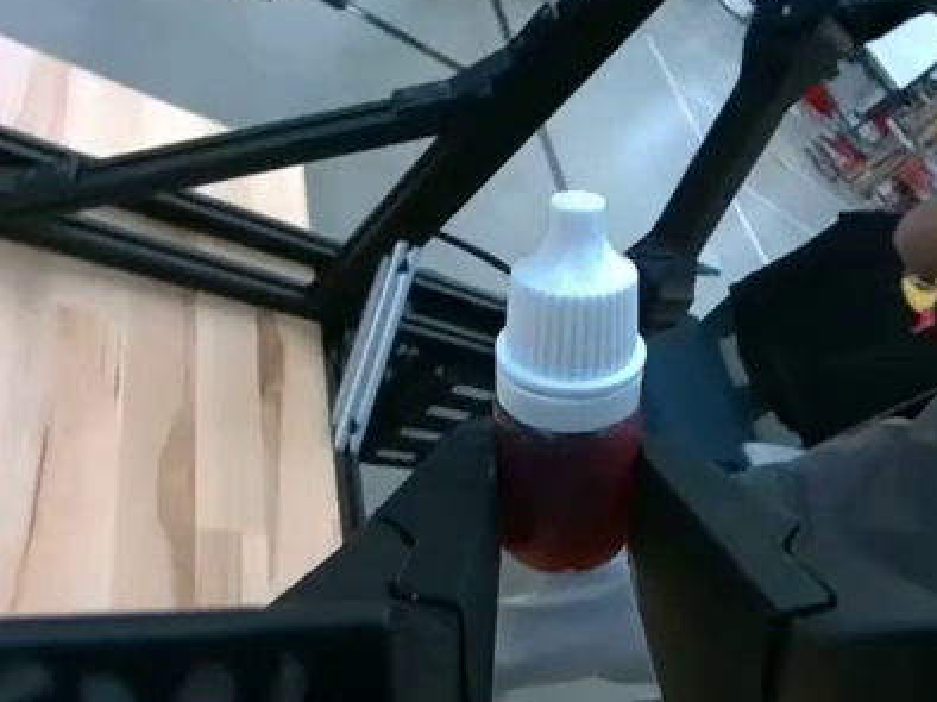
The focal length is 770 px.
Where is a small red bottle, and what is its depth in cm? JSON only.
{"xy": [571, 353], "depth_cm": 8.5}
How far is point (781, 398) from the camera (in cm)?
190.9
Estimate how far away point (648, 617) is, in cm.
9.4
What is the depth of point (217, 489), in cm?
46.2
